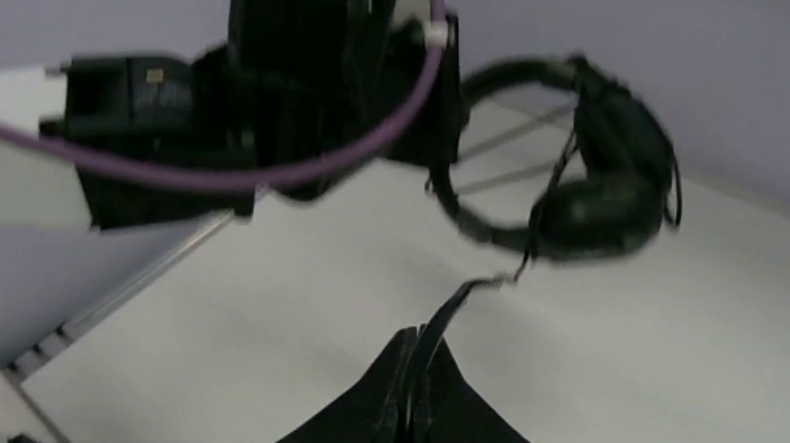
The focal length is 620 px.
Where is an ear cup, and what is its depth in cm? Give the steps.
Location: (604, 210)
Edges: (534, 211), (663, 211)
Apparent size = 663 - 534 = 129 px
True size ≈ 8.8 cm
Distance from the camera = focal length × true size / apparent size = 620 × 8.8 / 129 = 42.3 cm
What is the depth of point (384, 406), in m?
0.09
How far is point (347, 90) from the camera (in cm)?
28.7
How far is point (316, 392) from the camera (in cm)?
62.6
